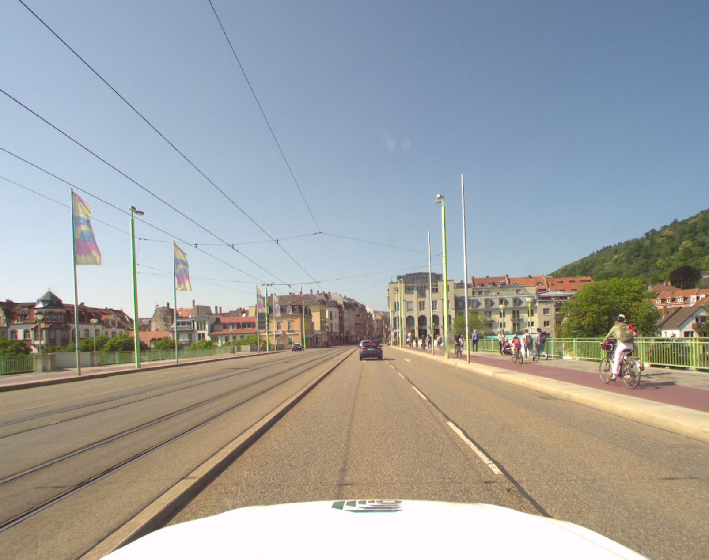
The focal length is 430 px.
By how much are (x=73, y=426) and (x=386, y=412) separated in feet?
19.0

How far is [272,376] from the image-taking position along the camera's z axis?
17.7 m

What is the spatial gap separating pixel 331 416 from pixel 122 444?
12.0ft

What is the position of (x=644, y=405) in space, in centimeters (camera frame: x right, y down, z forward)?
(528, 226, 749)

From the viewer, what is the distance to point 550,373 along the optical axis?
13792 mm

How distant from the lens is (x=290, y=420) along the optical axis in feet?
25.8

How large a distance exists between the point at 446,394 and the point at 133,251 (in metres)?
25.8

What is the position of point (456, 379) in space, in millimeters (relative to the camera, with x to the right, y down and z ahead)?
(3776, 3620, 15346)

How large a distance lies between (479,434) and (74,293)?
2381 centimetres

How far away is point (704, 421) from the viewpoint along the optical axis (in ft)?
20.0

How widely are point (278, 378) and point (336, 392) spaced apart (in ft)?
17.1

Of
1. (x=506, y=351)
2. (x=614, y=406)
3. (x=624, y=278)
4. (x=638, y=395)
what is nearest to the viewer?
(x=614, y=406)

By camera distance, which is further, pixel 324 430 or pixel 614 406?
pixel 614 406

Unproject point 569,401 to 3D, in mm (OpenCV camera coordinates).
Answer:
(4928, 2743, 9437)

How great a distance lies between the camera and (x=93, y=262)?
932 inches

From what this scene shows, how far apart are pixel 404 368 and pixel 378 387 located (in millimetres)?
8597

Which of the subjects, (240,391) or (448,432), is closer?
(448,432)

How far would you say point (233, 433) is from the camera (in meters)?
6.48

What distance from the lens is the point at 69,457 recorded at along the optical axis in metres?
5.43

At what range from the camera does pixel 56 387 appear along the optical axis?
1820 centimetres

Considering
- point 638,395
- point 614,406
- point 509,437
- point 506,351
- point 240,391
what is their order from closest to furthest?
point 509,437 < point 614,406 < point 638,395 < point 240,391 < point 506,351

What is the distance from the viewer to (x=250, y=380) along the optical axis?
15.9 metres

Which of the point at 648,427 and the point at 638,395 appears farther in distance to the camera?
the point at 638,395
